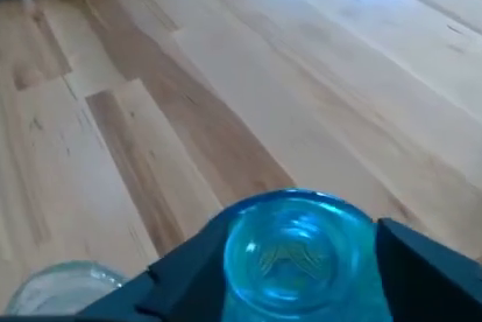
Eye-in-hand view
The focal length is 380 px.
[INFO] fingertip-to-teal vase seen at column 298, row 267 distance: 1 centimeter.
